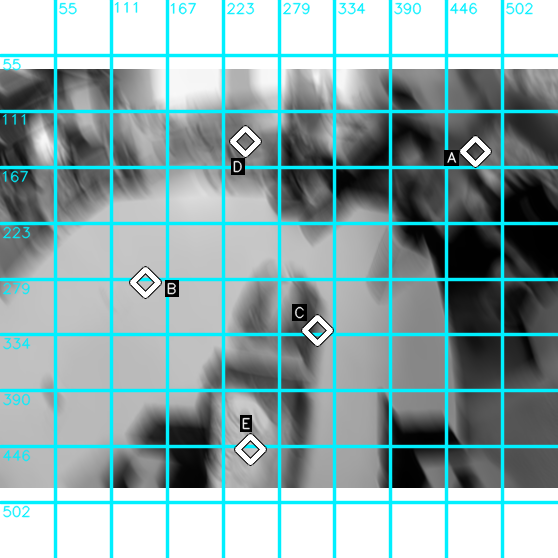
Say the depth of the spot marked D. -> approx. 242.9 cm
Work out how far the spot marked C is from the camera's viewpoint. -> approx. 33.6 cm
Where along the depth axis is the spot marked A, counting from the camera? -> approx. 11.2 cm
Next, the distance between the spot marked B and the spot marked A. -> approx. 50.4 cm
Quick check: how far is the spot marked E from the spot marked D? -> approx. 280.1 cm
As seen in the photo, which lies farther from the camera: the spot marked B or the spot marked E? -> the spot marked B
